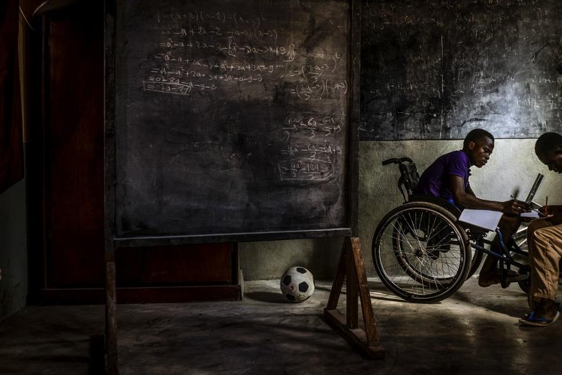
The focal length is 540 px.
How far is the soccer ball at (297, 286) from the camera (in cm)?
402.0
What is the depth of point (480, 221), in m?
4.027
